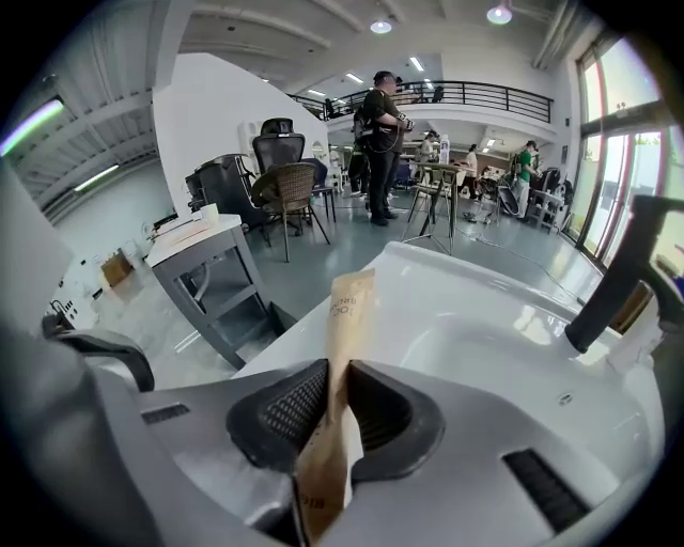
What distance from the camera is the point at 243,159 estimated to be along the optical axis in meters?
1.636

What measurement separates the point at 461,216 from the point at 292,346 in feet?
9.376

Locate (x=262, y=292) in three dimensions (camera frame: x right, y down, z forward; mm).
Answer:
(-426, 62, 818)

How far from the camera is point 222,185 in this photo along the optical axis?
152.6 centimetres

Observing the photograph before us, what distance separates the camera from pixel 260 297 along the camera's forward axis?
0.822 m

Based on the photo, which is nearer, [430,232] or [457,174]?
[457,174]

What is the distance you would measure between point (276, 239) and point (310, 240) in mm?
409

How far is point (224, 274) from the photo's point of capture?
90.0cm

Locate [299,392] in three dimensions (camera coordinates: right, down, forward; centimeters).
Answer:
(-2.2, 5.8, 7.3)

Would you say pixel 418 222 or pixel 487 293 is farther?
pixel 418 222

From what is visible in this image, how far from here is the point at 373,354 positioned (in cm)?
12.6

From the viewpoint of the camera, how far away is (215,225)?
1.768 feet

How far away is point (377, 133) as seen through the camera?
1216 millimetres

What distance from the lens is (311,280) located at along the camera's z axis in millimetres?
1002

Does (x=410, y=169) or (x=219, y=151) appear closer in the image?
(x=219, y=151)

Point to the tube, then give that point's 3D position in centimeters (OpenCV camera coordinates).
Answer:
[350, 311], at (0.6, 2.3, 12.1)

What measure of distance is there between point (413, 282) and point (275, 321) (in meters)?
0.944

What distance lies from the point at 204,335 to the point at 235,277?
1.239 feet
